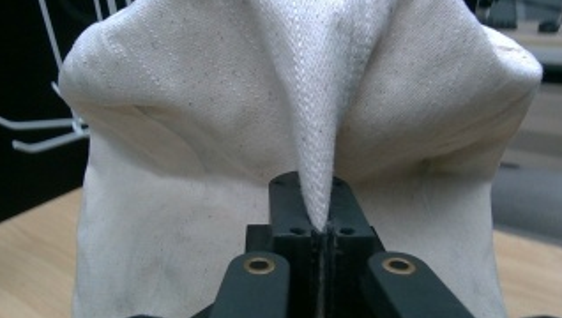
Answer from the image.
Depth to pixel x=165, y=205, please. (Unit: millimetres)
Close to 159 mm.
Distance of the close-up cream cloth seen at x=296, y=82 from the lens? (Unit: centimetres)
9.3 cm from the camera.
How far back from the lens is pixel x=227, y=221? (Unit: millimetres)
It's about 144 mm away.
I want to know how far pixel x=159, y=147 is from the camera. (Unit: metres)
0.156 m.
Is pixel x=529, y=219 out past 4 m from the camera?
Nope
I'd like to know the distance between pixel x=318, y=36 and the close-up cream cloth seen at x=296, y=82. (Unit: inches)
The distance is about 0.5 in.
